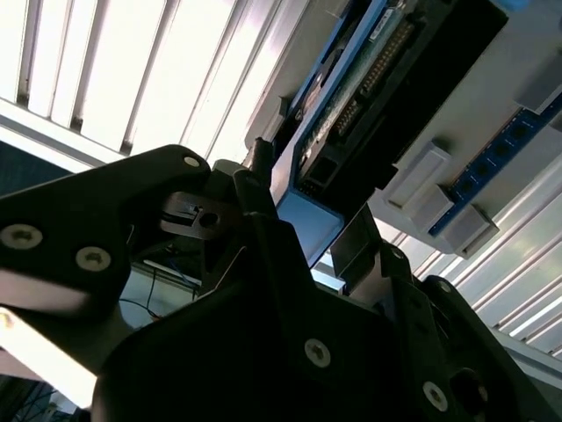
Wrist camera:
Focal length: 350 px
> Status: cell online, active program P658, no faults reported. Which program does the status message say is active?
P658
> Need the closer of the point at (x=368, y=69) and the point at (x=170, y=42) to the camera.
the point at (x=368, y=69)
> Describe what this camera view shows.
A black robotic gripper with visible screws fills the lower part of the view. Beyond its fingers are blue and black parts with what look like electronic connectors, next to a grey surface with raised blocks and a blue strip. Bright, ribbed metallic-looking panels appear in the background.
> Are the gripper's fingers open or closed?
They look open.
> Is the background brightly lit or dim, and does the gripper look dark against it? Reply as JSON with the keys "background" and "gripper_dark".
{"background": "bright", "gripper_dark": true}
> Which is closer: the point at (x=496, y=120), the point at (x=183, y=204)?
the point at (x=183, y=204)
